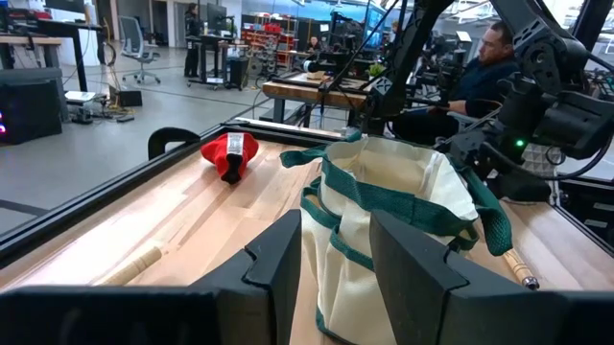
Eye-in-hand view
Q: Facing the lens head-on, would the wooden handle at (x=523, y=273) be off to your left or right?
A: Left
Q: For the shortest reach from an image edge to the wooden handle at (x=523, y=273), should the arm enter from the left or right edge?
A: Right
